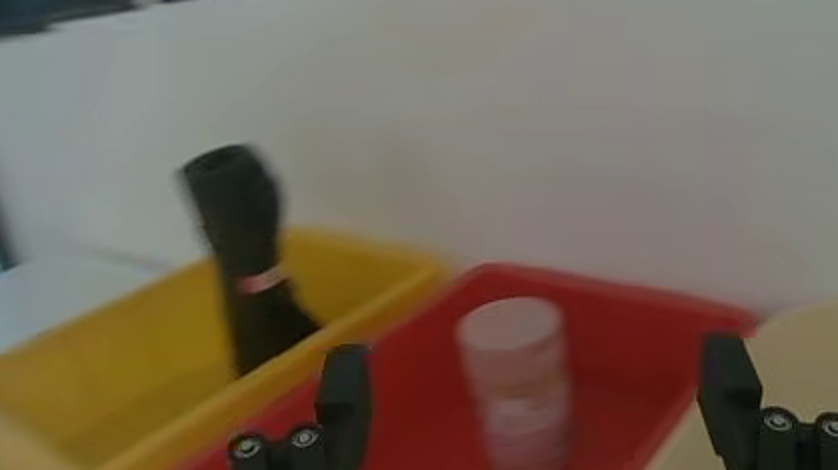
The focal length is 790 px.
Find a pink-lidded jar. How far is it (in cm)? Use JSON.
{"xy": [511, 343], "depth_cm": 36.6}
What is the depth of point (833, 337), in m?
0.373
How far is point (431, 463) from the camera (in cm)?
41.5
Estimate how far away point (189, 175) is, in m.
0.428
